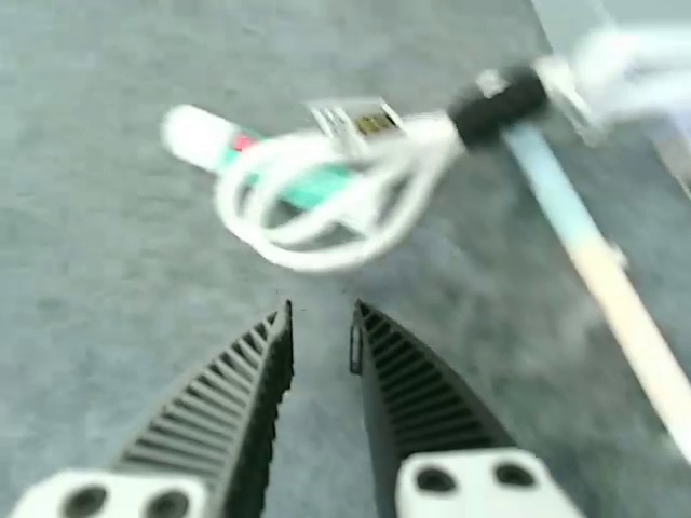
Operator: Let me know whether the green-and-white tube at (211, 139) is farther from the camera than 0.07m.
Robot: Yep
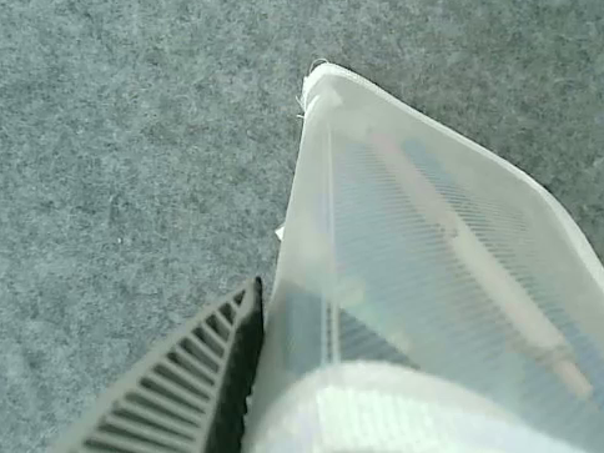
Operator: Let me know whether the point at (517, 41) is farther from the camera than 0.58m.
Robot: Nope
